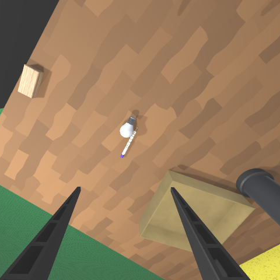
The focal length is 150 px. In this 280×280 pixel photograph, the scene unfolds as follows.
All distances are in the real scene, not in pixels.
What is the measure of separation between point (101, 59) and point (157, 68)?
12.8 centimetres

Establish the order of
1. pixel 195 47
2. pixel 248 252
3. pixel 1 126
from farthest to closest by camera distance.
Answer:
pixel 248 252
pixel 1 126
pixel 195 47

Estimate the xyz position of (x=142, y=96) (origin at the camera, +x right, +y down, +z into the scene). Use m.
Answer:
(0.005, -0.106, 0.353)

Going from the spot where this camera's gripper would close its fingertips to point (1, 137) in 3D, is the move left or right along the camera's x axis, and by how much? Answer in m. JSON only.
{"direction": "left", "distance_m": 0.362}

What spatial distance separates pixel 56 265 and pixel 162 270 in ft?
6.491

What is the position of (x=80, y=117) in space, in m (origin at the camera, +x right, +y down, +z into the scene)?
(-0.151, -0.056, 0.360)

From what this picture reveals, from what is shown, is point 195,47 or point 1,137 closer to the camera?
point 195,47

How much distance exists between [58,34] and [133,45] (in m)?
0.162

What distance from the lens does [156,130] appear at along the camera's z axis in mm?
387

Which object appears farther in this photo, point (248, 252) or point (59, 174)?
point (248, 252)

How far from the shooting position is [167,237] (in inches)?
19.51

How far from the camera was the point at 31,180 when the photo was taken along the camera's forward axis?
1.368ft

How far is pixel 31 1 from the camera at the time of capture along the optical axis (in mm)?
448

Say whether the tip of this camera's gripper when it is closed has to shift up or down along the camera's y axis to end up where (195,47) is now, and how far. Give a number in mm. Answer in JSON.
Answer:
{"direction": "up", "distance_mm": 247}

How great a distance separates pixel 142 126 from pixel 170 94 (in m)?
0.103

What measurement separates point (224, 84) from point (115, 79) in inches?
9.85

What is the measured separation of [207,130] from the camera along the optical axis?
0.397 m

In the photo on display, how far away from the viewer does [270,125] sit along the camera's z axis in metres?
0.403

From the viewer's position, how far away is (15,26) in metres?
0.456

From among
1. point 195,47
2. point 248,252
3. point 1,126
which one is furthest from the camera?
point 248,252

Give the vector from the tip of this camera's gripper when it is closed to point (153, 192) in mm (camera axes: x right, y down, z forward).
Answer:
(54, 110, 308)

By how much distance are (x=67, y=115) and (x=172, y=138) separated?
27.7cm

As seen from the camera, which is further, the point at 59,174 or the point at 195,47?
the point at 59,174

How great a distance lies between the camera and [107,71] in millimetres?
327

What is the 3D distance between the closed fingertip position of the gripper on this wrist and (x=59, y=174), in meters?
0.351

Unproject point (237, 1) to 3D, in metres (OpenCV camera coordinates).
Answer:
(0.185, -0.267, 0.304)

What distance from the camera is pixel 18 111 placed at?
0.342m
